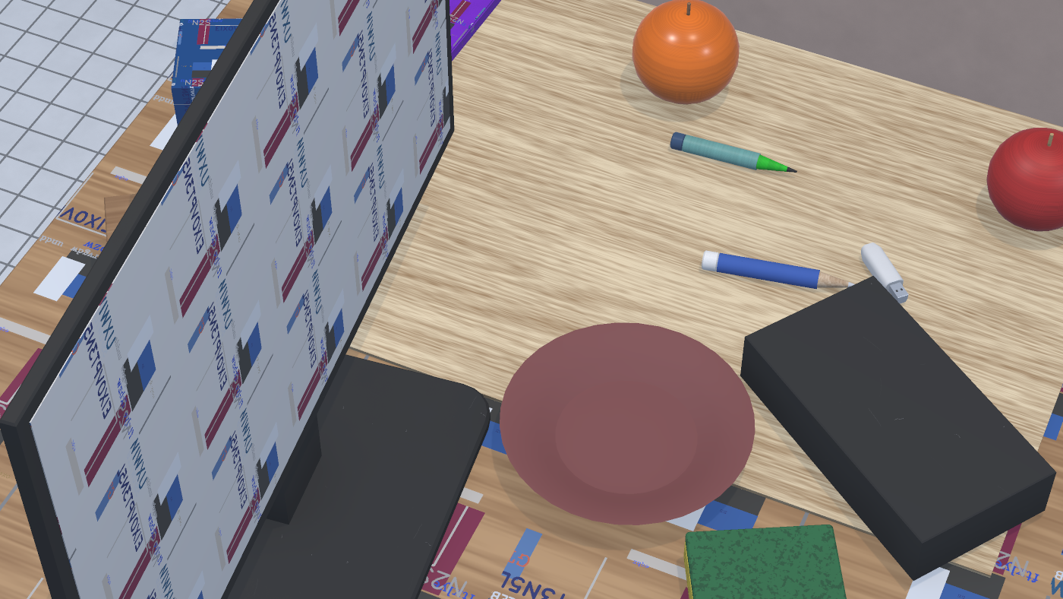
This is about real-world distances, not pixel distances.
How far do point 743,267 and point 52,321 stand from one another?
46.2 centimetres

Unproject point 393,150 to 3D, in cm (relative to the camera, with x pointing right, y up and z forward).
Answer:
(-8.4, 9.0, 131.7)

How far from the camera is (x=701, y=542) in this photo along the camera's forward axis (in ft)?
4.25

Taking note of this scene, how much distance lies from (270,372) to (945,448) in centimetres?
41.8

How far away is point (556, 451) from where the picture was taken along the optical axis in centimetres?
136.3

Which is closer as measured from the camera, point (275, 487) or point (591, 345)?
point (275, 487)

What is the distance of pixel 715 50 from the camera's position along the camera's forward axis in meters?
1.52

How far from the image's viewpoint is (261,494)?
48.10 inches

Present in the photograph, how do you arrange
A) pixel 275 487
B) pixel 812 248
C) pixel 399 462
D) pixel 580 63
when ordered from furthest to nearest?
pixel 580 63 → pixel 812 248 → pixel 399 462 → pixel 275 487

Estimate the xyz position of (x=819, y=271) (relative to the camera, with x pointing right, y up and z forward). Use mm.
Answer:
(192, 18, 1450)

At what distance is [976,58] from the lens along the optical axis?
1.90 meters

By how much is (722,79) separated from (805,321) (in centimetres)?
23.3

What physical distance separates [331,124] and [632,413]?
0.31 meters

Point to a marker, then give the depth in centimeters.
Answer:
(770, 270), 145.2 centimeters

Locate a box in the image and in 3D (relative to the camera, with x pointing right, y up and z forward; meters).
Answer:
[896, 426], at (0.223, -0.078, 1.329)

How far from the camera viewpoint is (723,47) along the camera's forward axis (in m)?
1.53

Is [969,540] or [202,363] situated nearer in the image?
[202,363]

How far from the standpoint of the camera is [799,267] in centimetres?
145.3

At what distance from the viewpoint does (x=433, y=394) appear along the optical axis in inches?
54.69
